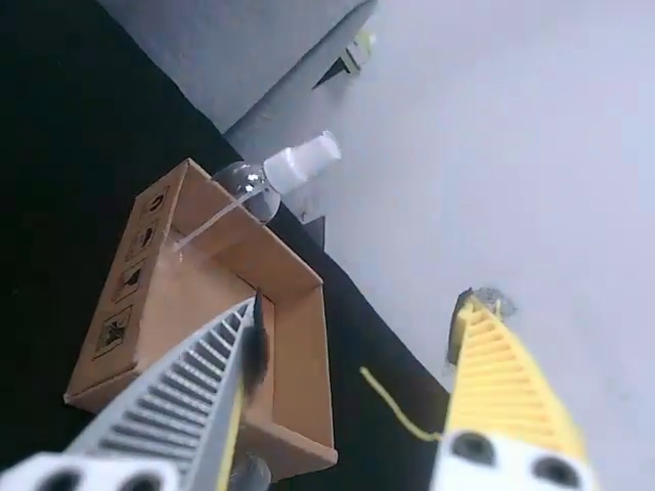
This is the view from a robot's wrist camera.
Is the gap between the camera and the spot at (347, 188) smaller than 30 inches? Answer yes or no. No.
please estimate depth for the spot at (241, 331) 4.3 inches.
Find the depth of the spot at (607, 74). 43.4 inches.
